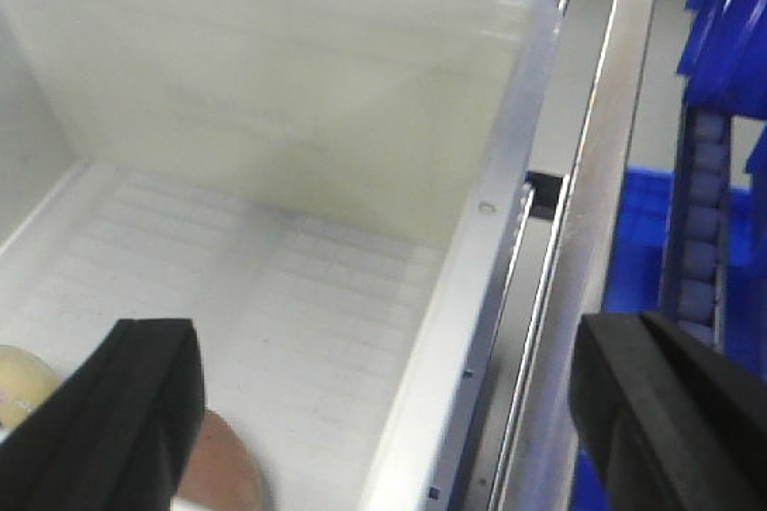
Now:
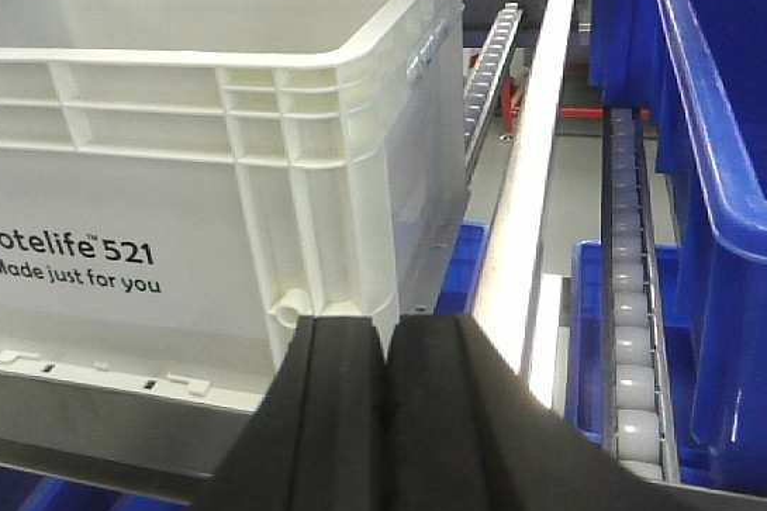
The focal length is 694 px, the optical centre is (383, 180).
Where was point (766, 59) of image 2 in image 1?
out of view
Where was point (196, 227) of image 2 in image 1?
out of view
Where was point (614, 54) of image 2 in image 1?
[721, 53]
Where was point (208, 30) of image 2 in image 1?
[184, 43]
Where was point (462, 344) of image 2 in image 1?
on the gripper
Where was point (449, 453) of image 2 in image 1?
on the gripper
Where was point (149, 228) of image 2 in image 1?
out of view
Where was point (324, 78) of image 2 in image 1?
out of view
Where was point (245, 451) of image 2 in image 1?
on the gripper
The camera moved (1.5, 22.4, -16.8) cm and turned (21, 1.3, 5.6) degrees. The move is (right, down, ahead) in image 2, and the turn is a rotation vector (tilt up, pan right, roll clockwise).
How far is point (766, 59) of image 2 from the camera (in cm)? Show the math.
Match in image 1: out of view, so can't triangulate
Depth ≈ 67.5 cm
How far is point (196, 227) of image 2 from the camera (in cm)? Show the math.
Match in image 1: out of view, so can't triangulate
Depth ≈ 36.8 cm
